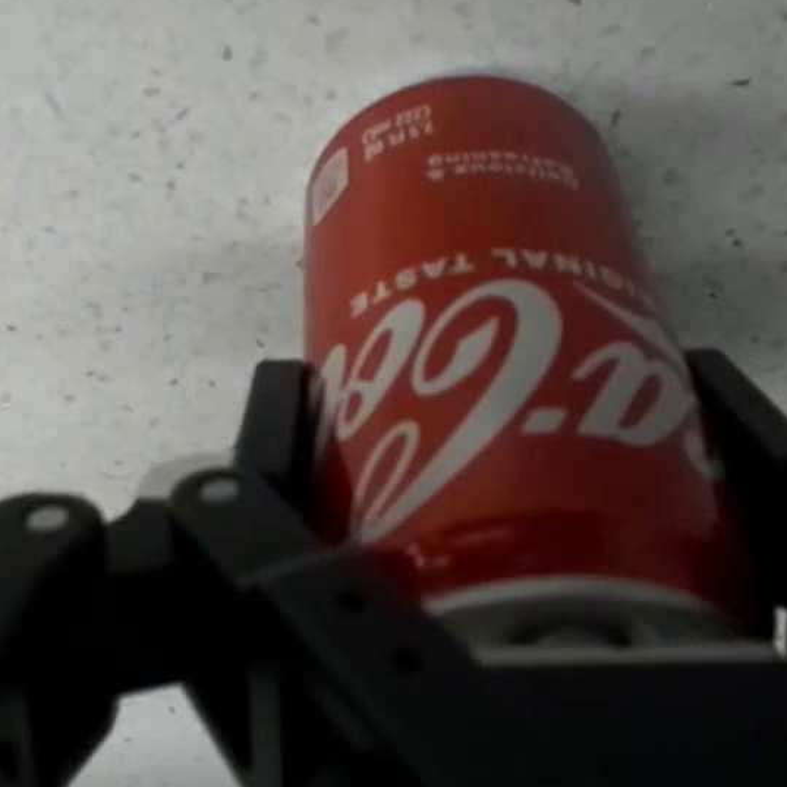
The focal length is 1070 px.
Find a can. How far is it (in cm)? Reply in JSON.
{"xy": [510, 452], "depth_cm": 12.5}
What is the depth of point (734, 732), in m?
0.086
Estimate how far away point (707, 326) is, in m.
0.224
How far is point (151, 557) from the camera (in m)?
0.119
